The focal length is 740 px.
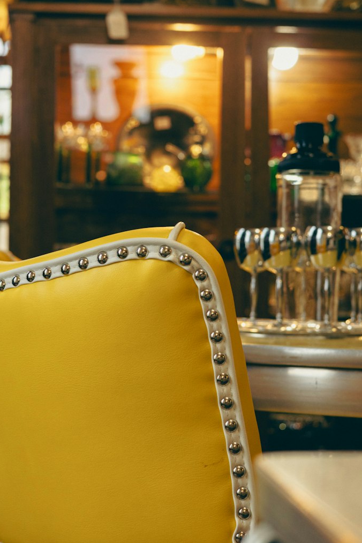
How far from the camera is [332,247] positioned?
1133 millimetres

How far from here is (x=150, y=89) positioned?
255 centimetres

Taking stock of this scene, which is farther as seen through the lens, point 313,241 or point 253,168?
point 253,168

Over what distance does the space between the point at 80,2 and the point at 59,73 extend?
23cm

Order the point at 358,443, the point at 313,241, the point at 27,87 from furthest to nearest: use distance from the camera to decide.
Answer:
the point at 27,87, the point at 358,443, the point at 313,241

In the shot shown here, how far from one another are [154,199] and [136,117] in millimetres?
357

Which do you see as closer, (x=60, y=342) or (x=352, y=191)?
(x=60, y=342)

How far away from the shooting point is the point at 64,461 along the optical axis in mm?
686

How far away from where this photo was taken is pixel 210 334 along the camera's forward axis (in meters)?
0.63

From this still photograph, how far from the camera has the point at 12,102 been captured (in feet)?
7.43

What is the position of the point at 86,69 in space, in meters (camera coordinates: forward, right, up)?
(2.42, -0.31, 0.67)

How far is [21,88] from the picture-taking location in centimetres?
229

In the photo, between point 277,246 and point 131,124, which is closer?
point 277,246

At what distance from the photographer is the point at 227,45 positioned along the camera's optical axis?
238 centimetres

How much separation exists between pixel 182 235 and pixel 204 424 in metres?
0.16

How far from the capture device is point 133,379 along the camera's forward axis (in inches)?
24.9

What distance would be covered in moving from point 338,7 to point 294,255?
1641 millimetres

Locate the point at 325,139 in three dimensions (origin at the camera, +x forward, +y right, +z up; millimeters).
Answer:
(2476, 483, 443)

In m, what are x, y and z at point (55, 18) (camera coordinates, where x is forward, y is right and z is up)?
(2.31, -0.40, 0.81)

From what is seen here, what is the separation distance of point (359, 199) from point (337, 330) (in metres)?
1.39

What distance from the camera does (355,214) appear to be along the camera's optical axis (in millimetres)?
2458

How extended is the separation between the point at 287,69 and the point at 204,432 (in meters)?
2.03

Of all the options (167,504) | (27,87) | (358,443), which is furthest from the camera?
(27,87)
